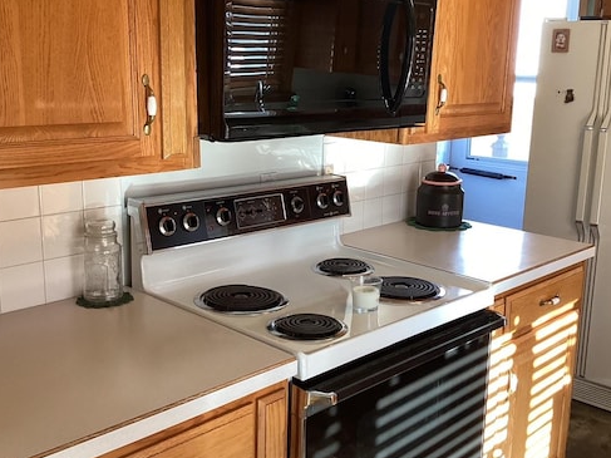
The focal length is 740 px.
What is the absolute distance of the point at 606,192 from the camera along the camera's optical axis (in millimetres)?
3087

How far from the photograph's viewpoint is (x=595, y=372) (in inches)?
127

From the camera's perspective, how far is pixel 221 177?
80.5 inches

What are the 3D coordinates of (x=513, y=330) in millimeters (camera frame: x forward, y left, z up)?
(2167, -613, -299)

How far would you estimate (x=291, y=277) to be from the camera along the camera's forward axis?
2.08 m

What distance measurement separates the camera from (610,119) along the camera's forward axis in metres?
3.04

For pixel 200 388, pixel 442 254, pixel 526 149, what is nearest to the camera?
pixel 200 388

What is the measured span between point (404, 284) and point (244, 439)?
71cm

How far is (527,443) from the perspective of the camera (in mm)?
2385

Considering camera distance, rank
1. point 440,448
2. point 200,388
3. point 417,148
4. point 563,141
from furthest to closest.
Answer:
point 563,141 → point 417,148 → point 440,448 → point 200,388

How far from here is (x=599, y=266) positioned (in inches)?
124

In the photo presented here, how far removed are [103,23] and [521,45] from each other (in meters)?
3.24

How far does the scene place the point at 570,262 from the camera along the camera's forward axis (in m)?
2.35

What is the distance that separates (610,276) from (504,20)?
52.0 inches

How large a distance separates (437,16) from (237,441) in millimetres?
1332

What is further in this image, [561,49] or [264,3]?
[561,49]

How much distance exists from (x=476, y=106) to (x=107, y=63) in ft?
4.28

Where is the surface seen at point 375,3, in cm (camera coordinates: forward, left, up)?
(185, -18, 56)

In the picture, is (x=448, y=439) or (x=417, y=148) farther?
(x=417, y=148)

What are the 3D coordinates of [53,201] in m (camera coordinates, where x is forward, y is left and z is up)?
(1.74, 0.59, 0.06)

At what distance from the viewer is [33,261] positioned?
173 cm

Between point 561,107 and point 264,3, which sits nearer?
point 264,3

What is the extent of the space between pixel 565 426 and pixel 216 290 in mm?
1440
